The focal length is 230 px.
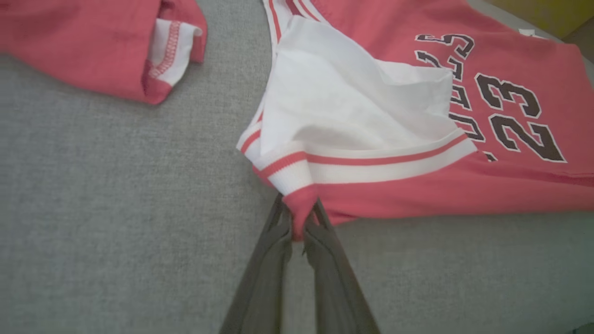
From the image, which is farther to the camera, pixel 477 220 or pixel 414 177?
pixel 477 220

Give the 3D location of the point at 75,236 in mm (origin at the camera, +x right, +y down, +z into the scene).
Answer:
(-104, 28, 102)

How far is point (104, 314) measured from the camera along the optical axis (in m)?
0.10

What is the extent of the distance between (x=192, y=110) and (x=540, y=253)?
0.28 metres

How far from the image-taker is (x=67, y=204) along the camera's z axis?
104 mm

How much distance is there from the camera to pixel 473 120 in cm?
19.0

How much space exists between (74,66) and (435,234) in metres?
0.24

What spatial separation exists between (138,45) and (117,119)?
43 millimetres

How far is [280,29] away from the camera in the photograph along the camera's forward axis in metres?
0.17

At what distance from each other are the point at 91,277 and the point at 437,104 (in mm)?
219

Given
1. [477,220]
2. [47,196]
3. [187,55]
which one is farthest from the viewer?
[477,220]

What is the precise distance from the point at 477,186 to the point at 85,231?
21.9cm

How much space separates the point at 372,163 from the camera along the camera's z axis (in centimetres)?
12.7

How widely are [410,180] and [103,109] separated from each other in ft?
0.58

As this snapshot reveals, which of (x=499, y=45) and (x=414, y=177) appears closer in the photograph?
(x=414, y=177)

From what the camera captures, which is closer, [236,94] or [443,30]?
[236,94]

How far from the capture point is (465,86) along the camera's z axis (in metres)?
0.20

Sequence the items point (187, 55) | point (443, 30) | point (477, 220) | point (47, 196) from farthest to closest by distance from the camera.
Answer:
point (443, 30) > point (477, 220) > point (187, 55) > point (47, 196)

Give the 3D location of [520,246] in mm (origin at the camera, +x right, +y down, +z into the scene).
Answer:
(176, 55, 171)

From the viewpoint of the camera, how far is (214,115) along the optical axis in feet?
0.44

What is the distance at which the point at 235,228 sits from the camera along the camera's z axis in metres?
0.12

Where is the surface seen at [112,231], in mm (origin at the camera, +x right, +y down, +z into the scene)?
(-89, 26, 107)

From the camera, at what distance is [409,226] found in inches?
5.85
